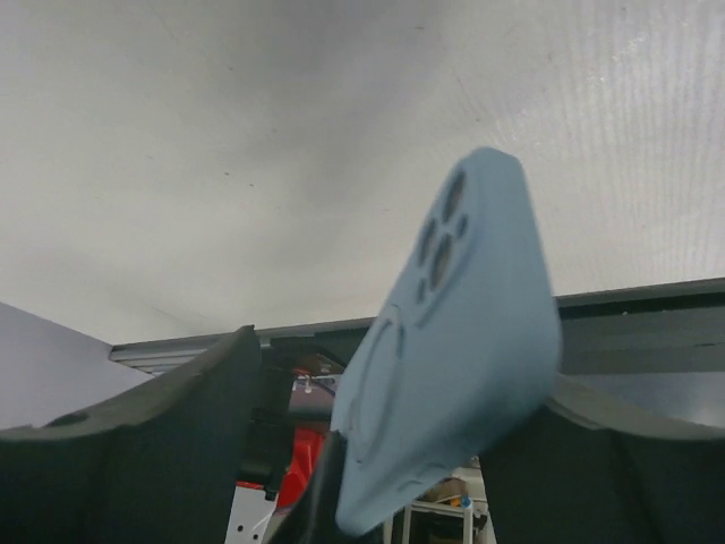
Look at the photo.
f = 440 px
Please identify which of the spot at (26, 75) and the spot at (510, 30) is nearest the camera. the spot at (510, 30)
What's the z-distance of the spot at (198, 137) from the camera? 0.223 m
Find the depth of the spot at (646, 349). 0.368 m
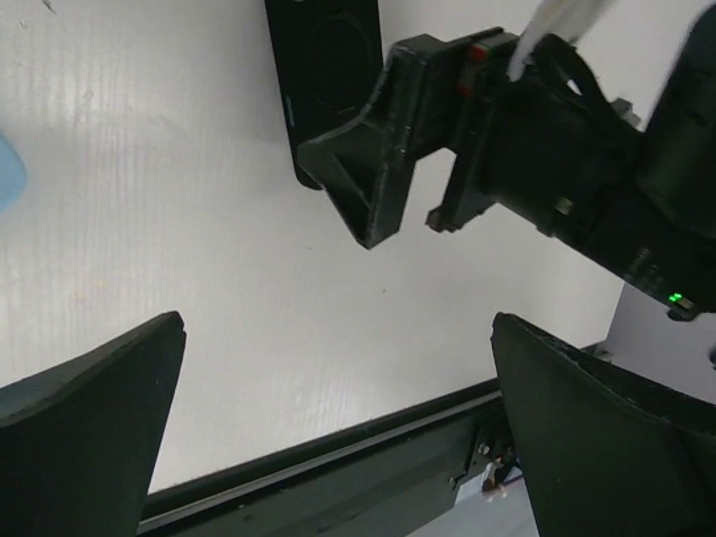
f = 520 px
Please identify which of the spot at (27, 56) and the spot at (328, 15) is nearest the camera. the spot at (27, 56)
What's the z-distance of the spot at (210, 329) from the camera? 0.313 m
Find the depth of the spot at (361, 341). 0.415 m
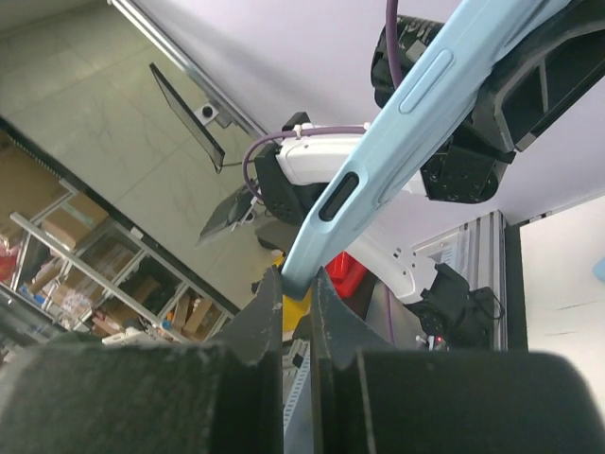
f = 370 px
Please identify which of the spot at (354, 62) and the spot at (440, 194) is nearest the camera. the spot at (440, 194)
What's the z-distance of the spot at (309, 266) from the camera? 0.136 m
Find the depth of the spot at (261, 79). 0.765 m
